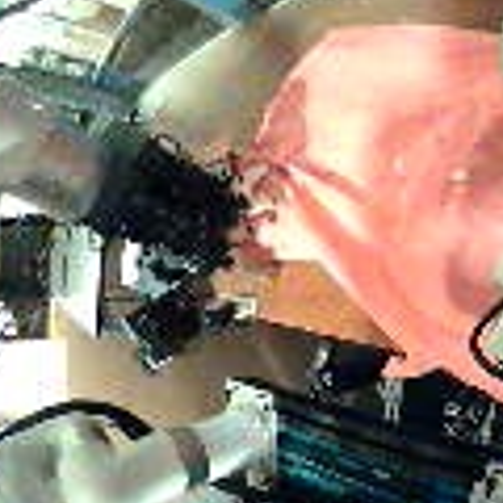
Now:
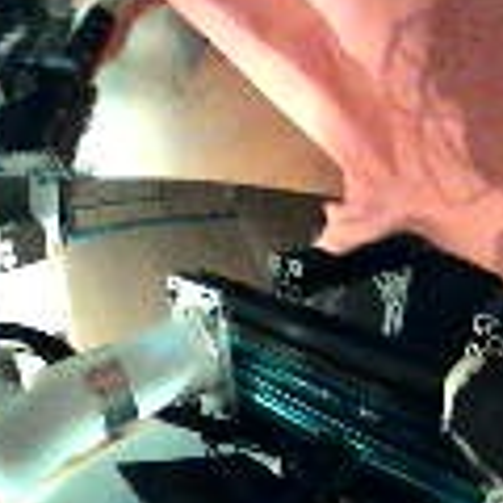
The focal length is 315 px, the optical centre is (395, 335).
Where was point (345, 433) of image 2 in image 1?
[364, 491]
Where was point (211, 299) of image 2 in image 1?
[265, 398]
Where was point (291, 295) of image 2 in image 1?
[323, 396]
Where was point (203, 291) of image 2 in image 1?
[258, 392]
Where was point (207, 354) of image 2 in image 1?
[260, 437]
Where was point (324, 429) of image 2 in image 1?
[348, 489]
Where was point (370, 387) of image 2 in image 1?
[382, 455]
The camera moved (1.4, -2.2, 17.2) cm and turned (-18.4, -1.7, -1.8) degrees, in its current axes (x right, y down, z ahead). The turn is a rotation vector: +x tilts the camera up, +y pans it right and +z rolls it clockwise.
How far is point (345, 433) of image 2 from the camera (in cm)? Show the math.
Same point in image 1: (364, 491)
Lens distortion: too large to triangulate
Depth ~ 31.5 cm
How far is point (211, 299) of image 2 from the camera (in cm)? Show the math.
Same point in image 1: (265, 398)
Lens distortion: too large to triangulate
Depth ~ 33.7 cm
